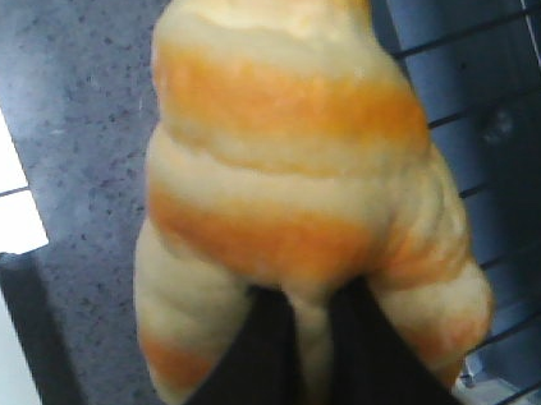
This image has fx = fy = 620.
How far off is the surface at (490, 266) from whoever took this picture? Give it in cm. 24.7 cm, roughly.
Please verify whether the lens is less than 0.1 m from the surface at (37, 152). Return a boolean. false
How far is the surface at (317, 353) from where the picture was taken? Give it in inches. About 4.1 in.
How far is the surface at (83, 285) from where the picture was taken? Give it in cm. Roughly 23.3 cm from the viewpoint.
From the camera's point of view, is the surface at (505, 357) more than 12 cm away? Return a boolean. true
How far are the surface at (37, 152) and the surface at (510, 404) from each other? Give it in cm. My estimate is 18.1 cm.
